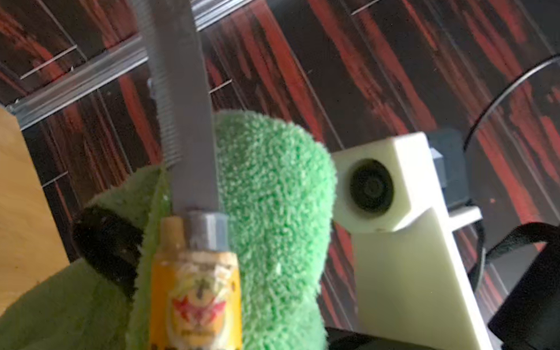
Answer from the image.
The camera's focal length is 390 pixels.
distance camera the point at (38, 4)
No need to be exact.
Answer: about 52 centimeters
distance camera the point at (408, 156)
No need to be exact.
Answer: about 15 centimeters
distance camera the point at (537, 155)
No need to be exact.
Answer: about 70 centimeters
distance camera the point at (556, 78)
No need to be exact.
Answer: about 73 centimeters
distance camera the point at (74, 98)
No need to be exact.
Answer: about 66 centimeters
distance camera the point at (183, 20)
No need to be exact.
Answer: about 7 centimeters
